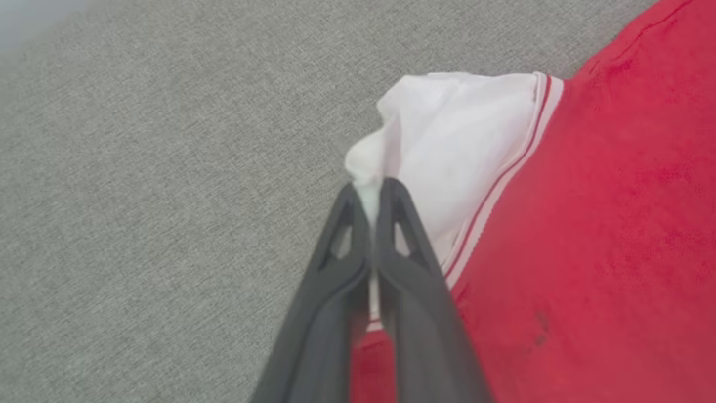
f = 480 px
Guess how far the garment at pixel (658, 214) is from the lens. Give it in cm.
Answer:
Close to 21.7 cm.
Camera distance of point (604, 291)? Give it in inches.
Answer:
8.2 in or so.
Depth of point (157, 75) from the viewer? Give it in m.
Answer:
Maybe 0.280 m.
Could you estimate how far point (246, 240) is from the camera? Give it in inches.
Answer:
9.3 in from the camera.
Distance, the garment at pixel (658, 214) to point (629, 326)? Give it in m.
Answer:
The distance is about 0.055 m.
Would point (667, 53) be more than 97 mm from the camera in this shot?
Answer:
Yes
